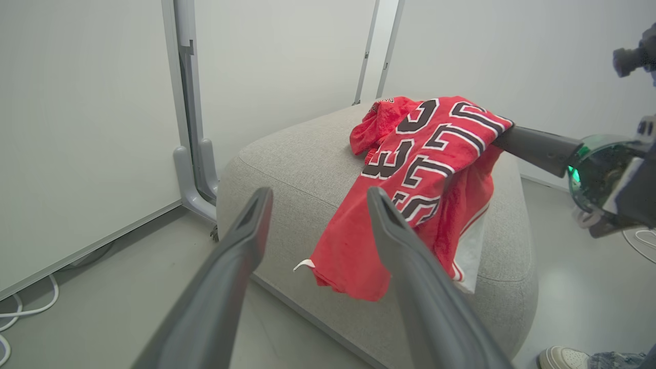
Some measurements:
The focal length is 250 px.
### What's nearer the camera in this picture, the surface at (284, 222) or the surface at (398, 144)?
the surface at (398, 144)

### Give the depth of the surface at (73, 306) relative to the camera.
0.499 m

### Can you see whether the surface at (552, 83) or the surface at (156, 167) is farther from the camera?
the surface at (552, 83)

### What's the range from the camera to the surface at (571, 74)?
0.987 m

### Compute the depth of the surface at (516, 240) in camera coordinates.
0.346 m

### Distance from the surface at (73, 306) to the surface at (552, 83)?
1.730 m

